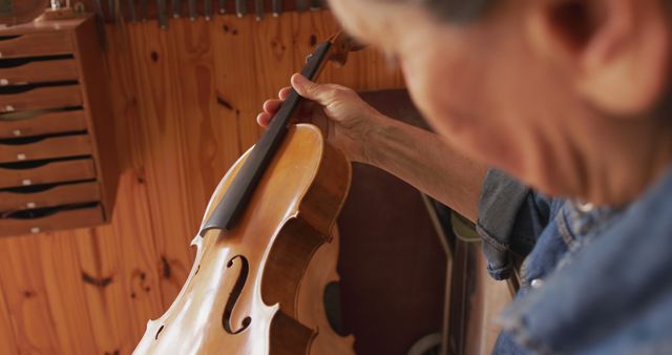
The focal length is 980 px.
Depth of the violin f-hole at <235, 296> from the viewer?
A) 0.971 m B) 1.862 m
A
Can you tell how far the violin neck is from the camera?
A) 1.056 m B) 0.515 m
A
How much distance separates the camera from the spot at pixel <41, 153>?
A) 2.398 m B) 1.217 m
B
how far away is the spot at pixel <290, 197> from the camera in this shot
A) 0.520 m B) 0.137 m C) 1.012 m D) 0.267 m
C
